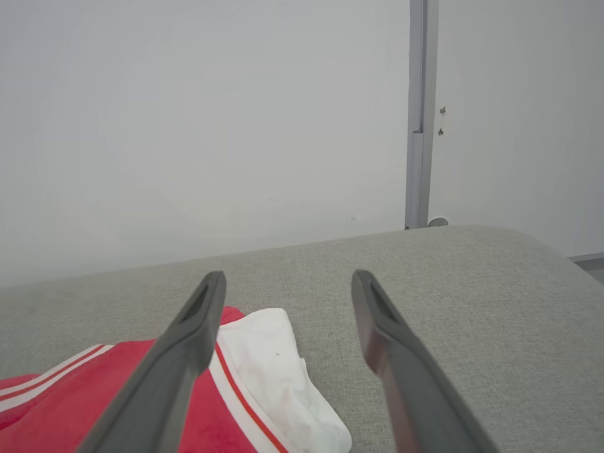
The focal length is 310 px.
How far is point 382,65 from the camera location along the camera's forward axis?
514mm

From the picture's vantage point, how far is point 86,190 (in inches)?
21.86

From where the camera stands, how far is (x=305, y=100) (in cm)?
52.9

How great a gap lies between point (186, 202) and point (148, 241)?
120mm

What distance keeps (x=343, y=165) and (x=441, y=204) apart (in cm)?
26.5

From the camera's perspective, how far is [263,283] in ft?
1.24

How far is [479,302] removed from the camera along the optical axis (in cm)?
32.0

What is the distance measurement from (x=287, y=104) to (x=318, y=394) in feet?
1.47

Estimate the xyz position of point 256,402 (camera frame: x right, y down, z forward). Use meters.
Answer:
(-0.031, 0.121, 0.213)

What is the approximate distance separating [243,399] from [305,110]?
45.4 cm

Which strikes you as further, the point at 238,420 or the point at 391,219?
the point at 391,219

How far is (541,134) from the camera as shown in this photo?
65.4cm

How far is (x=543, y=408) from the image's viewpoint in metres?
0.22

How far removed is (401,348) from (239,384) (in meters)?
0.18

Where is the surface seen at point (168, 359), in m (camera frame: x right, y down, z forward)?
(-0.032, 0.032, 0.073)

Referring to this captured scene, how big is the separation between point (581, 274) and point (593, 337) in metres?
0.11

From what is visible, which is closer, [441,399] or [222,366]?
[441,399]

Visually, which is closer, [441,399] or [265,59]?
[441,399]

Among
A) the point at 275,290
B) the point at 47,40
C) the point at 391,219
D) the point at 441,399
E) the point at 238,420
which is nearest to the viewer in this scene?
the point at 441,399

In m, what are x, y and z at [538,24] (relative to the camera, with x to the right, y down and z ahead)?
(0.419, -0.358, 0.562)

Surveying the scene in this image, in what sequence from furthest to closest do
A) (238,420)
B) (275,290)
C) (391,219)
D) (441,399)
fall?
1. (391,219)
2. (275,290)
3. (238,420)
4. (441,399)

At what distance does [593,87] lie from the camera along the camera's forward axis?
622 millimetres

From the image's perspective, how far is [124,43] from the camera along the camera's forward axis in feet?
1.52
